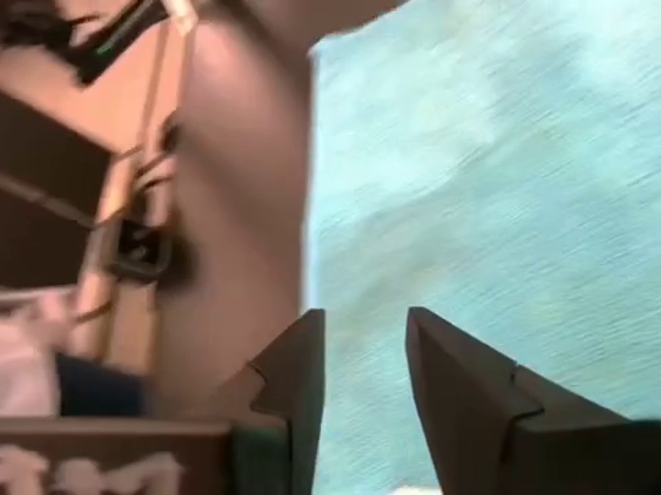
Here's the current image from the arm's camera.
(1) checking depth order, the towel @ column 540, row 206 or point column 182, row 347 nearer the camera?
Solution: The towel @ column 540, row 206
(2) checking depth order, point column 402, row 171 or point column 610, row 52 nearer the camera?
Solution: Point column 610, row 52
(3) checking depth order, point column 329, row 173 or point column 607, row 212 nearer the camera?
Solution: Point column 607, row 212
